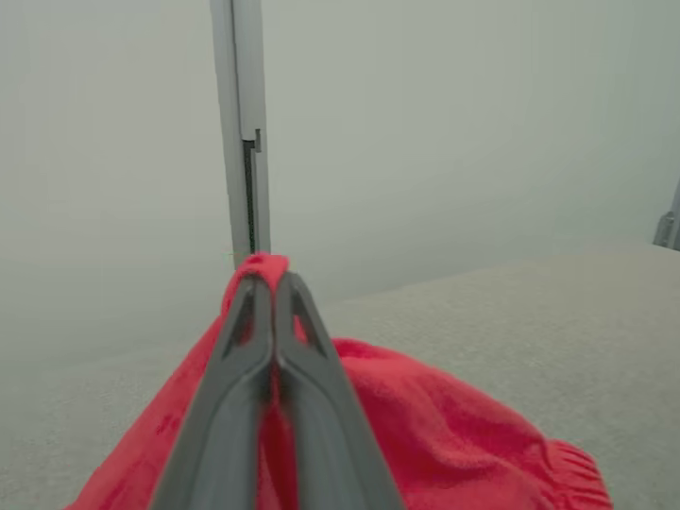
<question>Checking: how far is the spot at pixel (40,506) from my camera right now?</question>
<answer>Roughly 25.8 cm from the viewpoint.</answer>
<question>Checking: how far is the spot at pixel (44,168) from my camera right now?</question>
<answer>Roughly 56.9 cm from the viewpoint.</answer>
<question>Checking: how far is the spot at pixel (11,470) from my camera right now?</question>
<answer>Roughly 28.2 cm from the viewpoint.</answer>
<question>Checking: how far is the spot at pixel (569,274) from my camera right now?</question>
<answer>Roughly 57.3 cm from the viewpoint.</answer>
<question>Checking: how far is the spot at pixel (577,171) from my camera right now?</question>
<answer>Roughly 100.1 cm from the viewpoint.</answer>
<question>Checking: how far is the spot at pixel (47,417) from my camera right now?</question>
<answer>Roughly 33.1 cm from the viewpoint.</answer>
